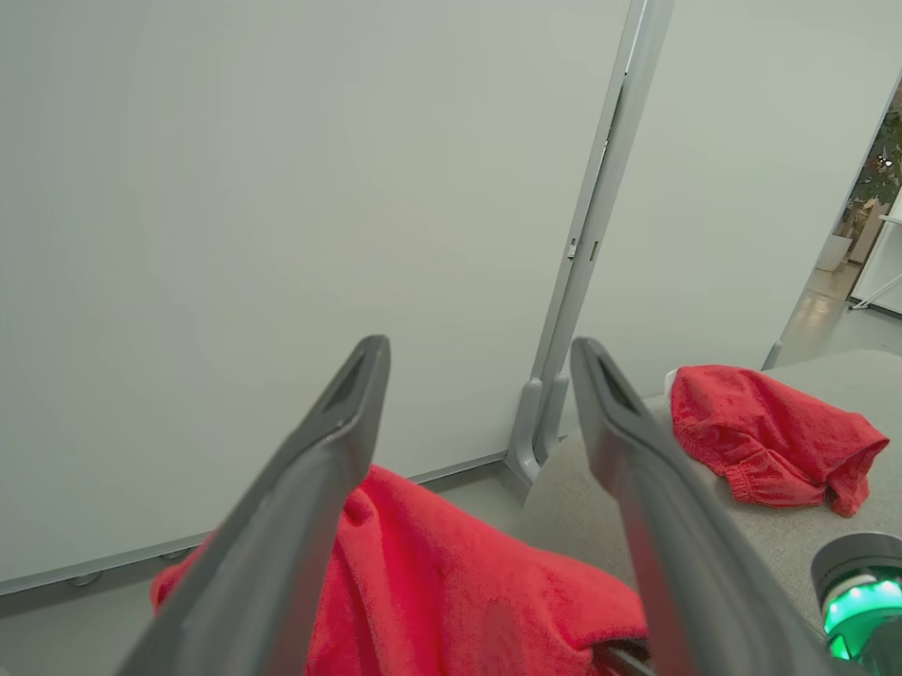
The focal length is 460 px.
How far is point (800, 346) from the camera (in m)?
2.69
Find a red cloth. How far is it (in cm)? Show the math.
Location: (789, 447)
Opposite edges: (744, 502), (791, 388)
Apparent size = √((791 - 744)² + (502 - 388)²) = 123 px
True size ≈ 12.5 cm
Distance from the camera = focal length × true size / apparent size = 460 × 12.5 / 123 = 46.7 cm
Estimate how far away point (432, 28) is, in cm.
49.1
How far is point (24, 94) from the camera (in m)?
0.34
